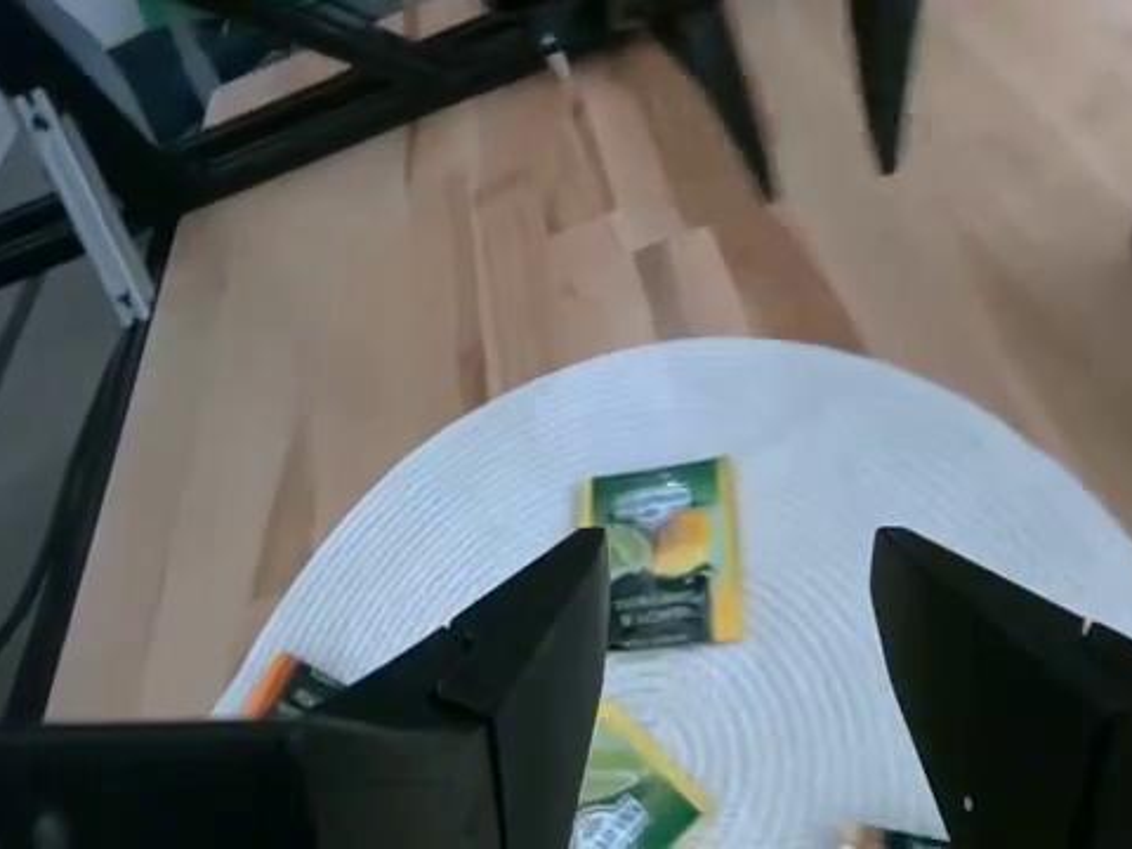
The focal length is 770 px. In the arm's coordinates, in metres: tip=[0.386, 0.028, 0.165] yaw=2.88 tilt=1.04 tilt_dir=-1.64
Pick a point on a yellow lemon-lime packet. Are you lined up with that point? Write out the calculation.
Yellow lemon-lime packet: at (659, 508)
Spot straight below the gripper: (881, 796)
Gap right in the picture ≈ -0.071 m
Gap up in the picture ≈ 0.110 m
Picture right, in the arm's axes = (cos(yaw), sin(yaw)) = (cos(2.88), sin(2.88)) = (-0.966, 0.259)
Picture up, in the arm's axes = (-sin(yaw), cos(yaw)) = (-0.259, -0.966)
Move = gap right × picture right + gap up × picture up = -0.071 × (-0.966, 0.259) + 0.110 × (-0.259, -0.966) = (0.040, -0.125) m
Target = tip + move = (0.386, 0.028) + (0.040, -0.125) = (0.426, -0.097) m
Length of the move = √(0.040² + (-0.125)²) = 0.131 m
Lined up (within 0.02 m)? 0.131 ≥ 0.02, so no
